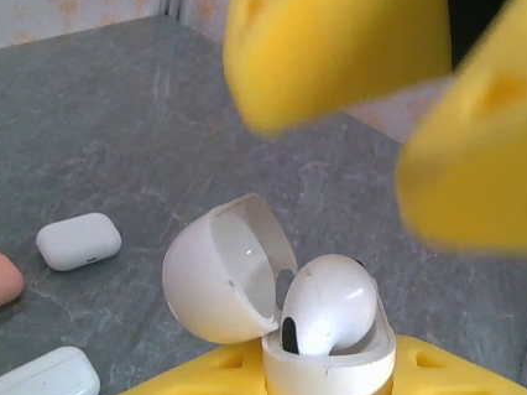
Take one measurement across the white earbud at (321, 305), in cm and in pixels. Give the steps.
True size ≈ 1.5 cm
Edge pixels: (283, 305), (376, 305)
Size in pixels = 376 − 283 = 93 px
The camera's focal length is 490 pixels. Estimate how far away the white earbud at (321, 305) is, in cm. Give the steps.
Depth = focal length × true size ÷ size in pixels = 490 × 1.5 ÷ 93 = 7.9 cm
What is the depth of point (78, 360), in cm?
31.7
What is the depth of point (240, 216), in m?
0.086
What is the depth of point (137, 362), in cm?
34.8
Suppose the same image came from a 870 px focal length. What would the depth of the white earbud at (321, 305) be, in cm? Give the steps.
Depth = focal length × true size ÷ size in pixels = 870 × 1.5 ÷ 93 = 14.0 cm
